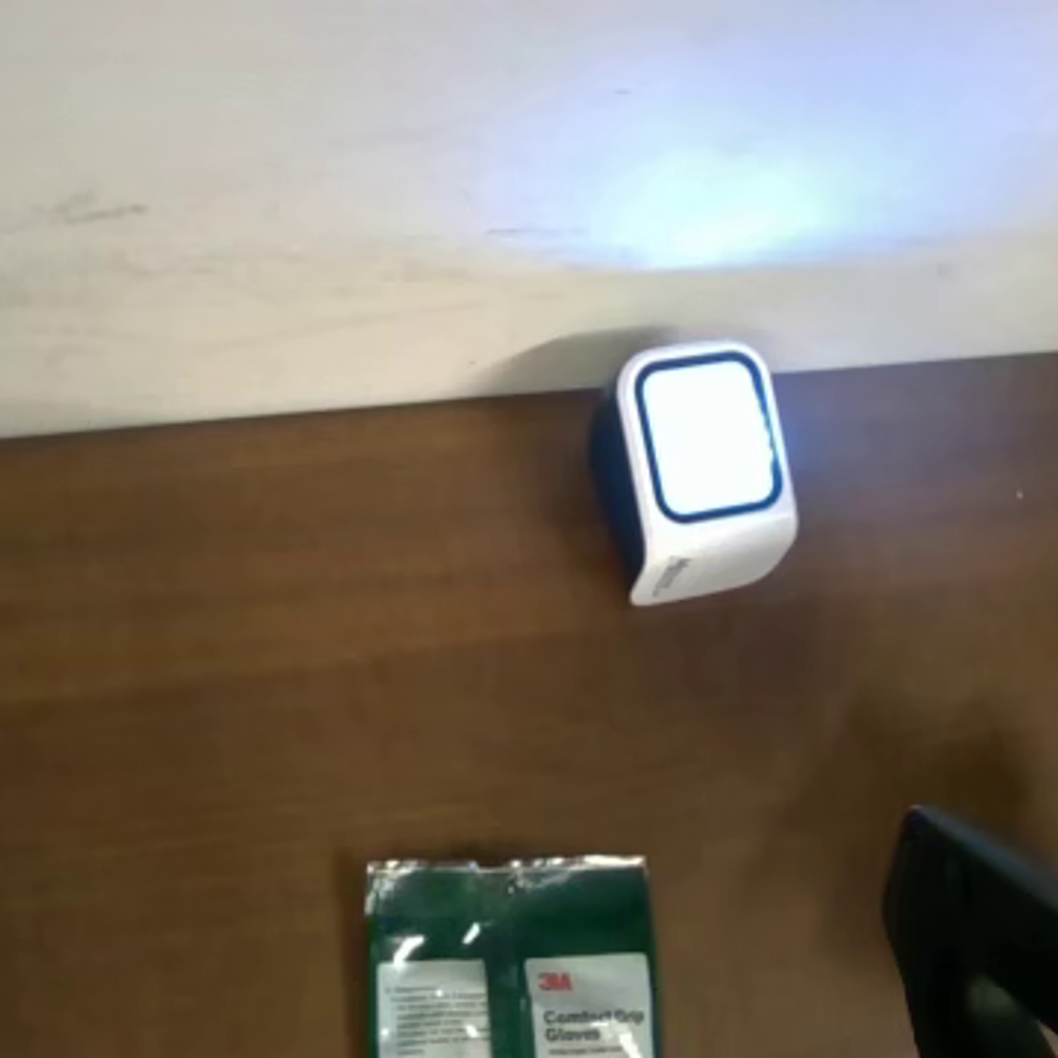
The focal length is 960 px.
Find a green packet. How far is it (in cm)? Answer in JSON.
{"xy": [509, 944], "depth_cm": 45.4}
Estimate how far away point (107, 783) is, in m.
0.466
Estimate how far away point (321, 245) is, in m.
0.431
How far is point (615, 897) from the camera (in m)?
0.472
